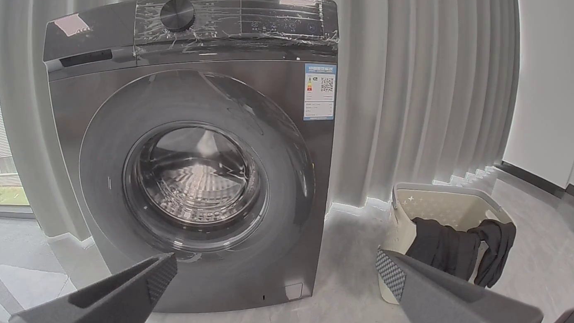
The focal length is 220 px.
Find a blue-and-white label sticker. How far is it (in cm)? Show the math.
Position in the image: (320, 77)
Opposite edges: (319, 119), (321, 64)
Size in the image = √((321 - 319)² + (119 - 64)²) = 55 px
True size ≈ 10.8 cm
Distance = focal length · true size / size in the image = 220 · 10.8 / 55 = 43.2 cm
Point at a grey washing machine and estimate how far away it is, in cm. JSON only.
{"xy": [195, 105], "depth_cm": 34.4}
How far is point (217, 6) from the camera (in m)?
0.325
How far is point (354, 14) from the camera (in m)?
0.836
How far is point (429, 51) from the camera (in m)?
0.918
